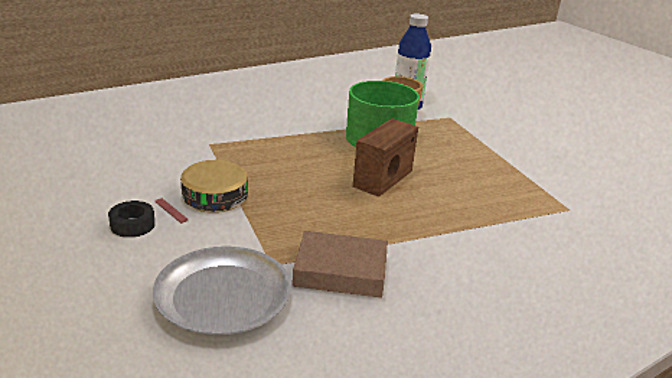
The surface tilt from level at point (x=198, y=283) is 0 degrees.
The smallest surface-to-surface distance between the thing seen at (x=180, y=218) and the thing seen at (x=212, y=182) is 1.6 cm.
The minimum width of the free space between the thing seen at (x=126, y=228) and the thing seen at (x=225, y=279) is 8.3 cm.
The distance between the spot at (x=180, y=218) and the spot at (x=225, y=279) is 13.6 cm.
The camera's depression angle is 30 degrees.
